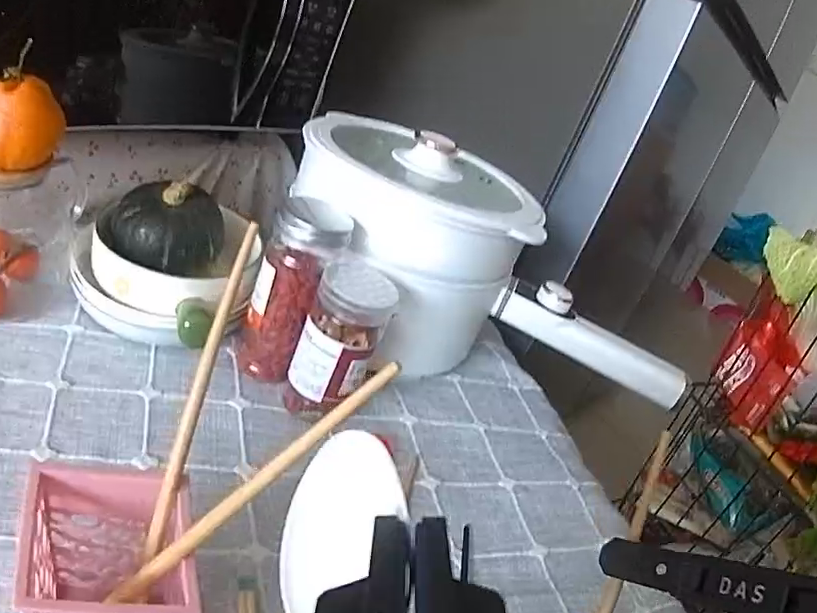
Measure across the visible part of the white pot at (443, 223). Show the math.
Actual size: about 18.8 cm
Edge pixels: (380, 357), (544, 218)
Size in the image = sqrt((544 - 380)^2 + (357 - 218)^2) = 215 px
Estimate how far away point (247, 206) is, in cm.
75.3
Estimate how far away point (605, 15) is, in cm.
59.8
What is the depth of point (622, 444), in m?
1.245
